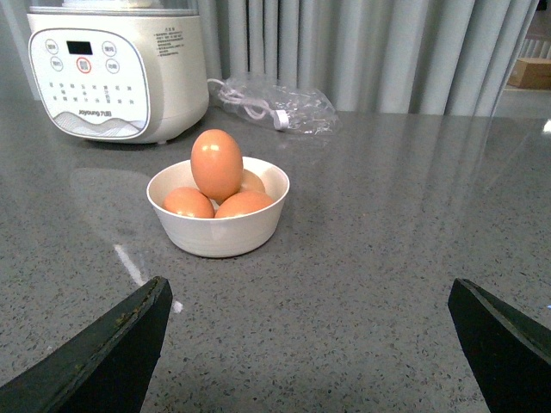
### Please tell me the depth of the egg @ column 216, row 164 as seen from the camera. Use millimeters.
271 mm

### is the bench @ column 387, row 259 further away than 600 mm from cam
No

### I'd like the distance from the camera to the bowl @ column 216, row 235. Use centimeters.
25.4 cm

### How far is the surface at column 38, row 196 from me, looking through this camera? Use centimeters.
36.6 cm

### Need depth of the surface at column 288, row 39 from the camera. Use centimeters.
62.6 cm

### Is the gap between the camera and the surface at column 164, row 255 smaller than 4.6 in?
No

